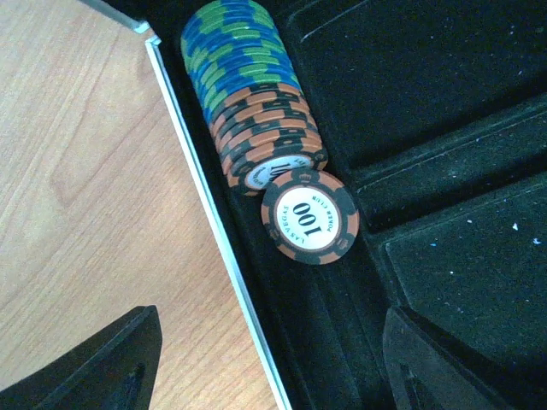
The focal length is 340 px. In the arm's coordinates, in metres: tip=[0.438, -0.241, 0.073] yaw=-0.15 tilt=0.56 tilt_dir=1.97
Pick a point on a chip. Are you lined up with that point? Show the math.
Chip: at (310, 213)
Going straight down, the gripper lands at: (308, 292)
Gap right in the picture ≈ 0.003 m
Gap up in the picture ≈ 0.033 m
Picture right, in the arm's axes = (cos(yaw), sin(yaw)) = (cos(-0.15), sin(-0.15)) = (0.989, -0.149)
Picture up, in the arm's axes = (-sin(yaw), cos(yaw)) = (0.149, 0.989)
Move = gap right × picture right + gap up × picture up = 0.003 × (0.989, -0.149) + 0.033 × (0.149, 0.989) = (0.008, 0.032) m
Goal = tip + move = (0.438, -0.241) + (0.008, 0.032) = (0.446, -0.209) m
Distance to move = √(0.008² + 0.032²) = 0.033 m
Lined up (within 0.02 m)? 0.033 ≥ 0.02, so no
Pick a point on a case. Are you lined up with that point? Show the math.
Case: at (426, 91)
Going straight down, the gripper lands at: (308, 292)
Gap right in the picture ≈ 0.047 m
Gap up in the picture ≈ 0.083 m
Picture right, in the arm's axes = (cos(yaw), sin(yaw)) = (cos(-0.15), sin(-0.15)) = (0.989, -0.149)
Picture up, in the arm's axes = (-sin(yaw), cos(yaw)) = (0.149, 0.989)
Move = gap right × picture right + gap up × picture up = 0.047 × (0.989, -0.149) + 0.083 × (0.149, 0.989) = (0.059, 0.075) m
Goal = tip + move = (0.438, -0.241) + (0.059, 0.075) = (0.497, -0.166) m
Distance to move = √(0.059² + 0.075²) = 0.095 m
Lined up (within 0.02 m)? 0.095 ≥ 0.02, so no
